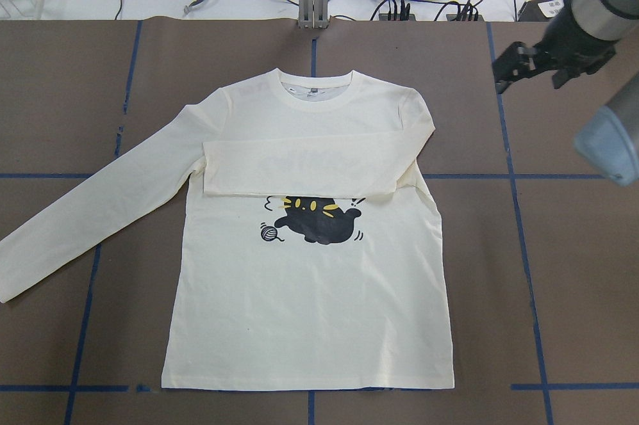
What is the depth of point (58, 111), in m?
0.94
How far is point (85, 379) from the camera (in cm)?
76.0
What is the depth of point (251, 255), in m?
0.84
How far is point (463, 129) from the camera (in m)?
0.94
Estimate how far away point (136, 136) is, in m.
0.93
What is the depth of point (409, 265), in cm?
83.0
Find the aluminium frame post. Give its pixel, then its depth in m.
(313, 14), 0.990 m
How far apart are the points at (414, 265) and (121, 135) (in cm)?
65.2
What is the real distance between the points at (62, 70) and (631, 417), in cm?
129.3
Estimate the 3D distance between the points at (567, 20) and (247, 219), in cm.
59.2
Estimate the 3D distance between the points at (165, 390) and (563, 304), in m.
0.72
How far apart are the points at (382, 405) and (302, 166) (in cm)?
47.0
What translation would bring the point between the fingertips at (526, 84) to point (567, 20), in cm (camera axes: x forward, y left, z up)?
-15.8, 2.4, 2.3
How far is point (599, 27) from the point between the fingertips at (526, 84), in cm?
19.4
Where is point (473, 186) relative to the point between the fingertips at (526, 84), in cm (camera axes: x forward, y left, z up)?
21.3, 0.9, -13.4
